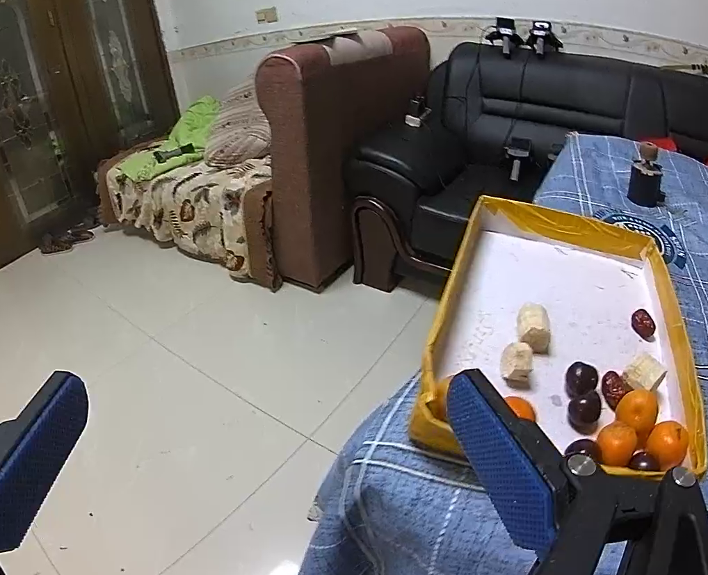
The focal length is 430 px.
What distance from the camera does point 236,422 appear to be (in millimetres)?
1215

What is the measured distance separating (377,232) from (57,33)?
2.490 meters

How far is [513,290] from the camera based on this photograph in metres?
0.400

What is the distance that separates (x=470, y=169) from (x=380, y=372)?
2.807 feet

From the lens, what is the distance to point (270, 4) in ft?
7.053

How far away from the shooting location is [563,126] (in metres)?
1.464

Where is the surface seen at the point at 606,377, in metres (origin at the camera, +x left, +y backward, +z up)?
(-0.205, -0.295, -0.074)

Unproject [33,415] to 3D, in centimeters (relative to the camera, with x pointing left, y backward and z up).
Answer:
(7.1, -7.5, -3.2)

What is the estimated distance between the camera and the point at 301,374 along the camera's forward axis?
4.512 ft

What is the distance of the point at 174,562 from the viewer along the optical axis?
830mm

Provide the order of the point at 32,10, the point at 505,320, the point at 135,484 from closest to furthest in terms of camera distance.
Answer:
the point at 505,320, the point at 135,484, the point at 32,10

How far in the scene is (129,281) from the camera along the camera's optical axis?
6.129 ft

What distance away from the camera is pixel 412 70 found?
1731 mm

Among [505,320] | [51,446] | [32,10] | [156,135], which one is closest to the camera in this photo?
[51,446]

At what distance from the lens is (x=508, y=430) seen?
3.42 inches

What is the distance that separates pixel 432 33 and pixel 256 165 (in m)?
1.093

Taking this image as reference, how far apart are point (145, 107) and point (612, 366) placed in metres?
3.317

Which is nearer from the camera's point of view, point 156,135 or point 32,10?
point 32,10

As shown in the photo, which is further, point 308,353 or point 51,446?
point 308,353

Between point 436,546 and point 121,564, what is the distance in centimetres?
98.9

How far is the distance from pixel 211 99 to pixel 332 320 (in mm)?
1717

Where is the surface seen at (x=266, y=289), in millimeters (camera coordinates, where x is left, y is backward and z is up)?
(362, -1761, -10)

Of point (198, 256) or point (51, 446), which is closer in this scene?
point (51, 446)
